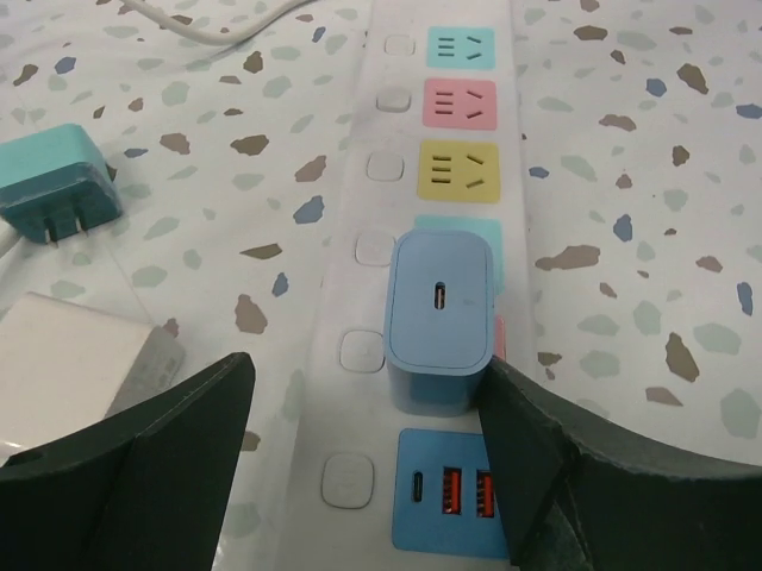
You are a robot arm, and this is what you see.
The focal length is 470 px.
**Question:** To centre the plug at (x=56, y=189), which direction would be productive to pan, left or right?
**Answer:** left

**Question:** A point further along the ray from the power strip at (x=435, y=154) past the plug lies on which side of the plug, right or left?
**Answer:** left

